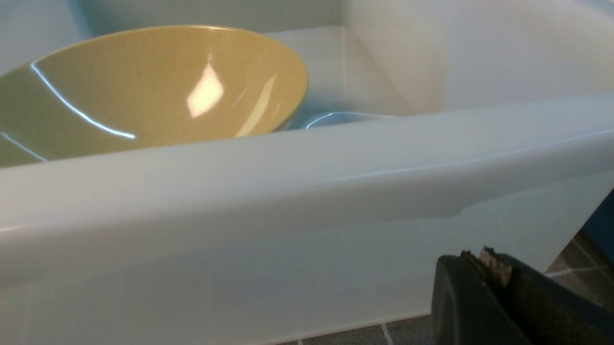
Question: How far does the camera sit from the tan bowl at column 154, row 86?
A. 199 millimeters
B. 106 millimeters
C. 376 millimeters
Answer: C

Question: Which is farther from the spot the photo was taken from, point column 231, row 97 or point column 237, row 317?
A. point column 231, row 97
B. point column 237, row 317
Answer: A

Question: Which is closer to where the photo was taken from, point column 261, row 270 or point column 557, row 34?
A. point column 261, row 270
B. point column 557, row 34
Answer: A

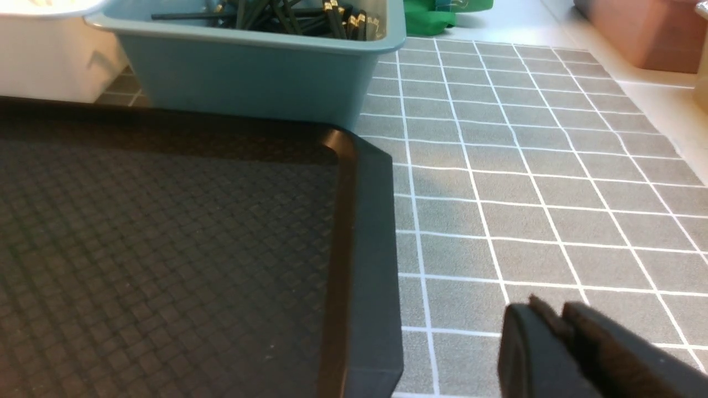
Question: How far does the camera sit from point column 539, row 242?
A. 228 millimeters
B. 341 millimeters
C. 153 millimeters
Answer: B

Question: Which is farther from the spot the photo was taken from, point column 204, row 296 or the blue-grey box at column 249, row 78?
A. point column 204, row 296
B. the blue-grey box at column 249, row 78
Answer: B

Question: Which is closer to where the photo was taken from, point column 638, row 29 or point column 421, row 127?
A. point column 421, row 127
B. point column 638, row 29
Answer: A

